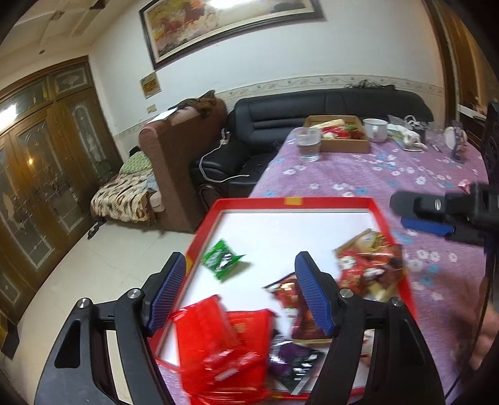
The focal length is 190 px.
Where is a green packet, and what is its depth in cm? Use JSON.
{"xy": [221, 258], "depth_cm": 23.3}
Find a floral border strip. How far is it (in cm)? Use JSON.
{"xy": [327, 81], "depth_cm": 132.9}
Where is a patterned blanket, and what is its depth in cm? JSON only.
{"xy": [122, 196], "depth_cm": 167.3}
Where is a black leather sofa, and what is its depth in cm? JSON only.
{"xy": [304, 106], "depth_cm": 134.2}
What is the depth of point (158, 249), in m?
1.50
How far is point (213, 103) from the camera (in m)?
1.40
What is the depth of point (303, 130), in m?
0.46
